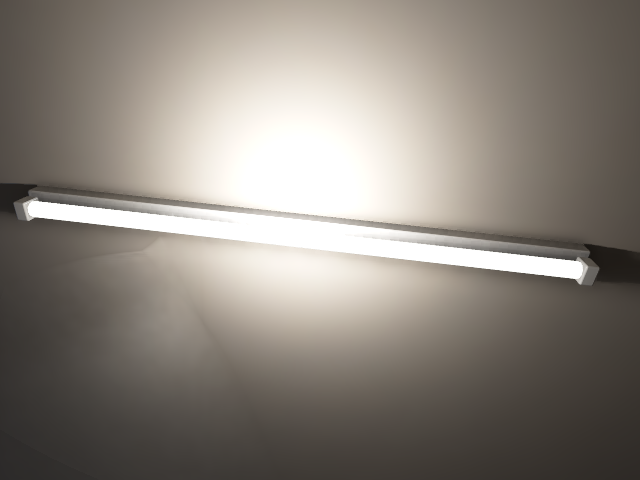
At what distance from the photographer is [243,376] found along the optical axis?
32.62 inches

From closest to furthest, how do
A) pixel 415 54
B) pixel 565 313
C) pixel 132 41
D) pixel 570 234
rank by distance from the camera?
pixel 415 54 → pixel 132 41 → pixel 570 234 → pixel 565 313

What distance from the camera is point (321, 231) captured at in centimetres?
62.8

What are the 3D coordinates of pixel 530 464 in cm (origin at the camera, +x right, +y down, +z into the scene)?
(44.5, 47.5, 84.2)

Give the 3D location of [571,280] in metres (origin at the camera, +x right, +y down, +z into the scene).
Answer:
(0.410, 0.066, 0.649)

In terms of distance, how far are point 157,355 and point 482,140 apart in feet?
2.417

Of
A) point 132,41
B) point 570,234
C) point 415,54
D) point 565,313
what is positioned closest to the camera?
point 415,54

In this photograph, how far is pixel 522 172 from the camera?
584 millimetres

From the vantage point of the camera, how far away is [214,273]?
0.725 meters

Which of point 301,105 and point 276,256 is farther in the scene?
point 276,256

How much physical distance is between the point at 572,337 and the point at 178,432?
2.803 ft

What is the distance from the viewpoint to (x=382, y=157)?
0.599 m

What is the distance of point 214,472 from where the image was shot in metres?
0.981

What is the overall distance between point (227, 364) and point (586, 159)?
72.5 centimetres

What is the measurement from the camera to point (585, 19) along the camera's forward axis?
1.626 ft

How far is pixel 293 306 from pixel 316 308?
43 millimetres

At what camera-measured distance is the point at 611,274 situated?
637 mm

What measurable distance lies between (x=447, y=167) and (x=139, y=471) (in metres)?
1.044

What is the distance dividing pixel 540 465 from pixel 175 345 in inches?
31.66

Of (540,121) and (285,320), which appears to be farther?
(285,320)

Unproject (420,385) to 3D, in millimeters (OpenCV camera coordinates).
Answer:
(198, 286, 783)

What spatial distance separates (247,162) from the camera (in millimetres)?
627

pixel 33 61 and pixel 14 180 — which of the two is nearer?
pixel 33 61
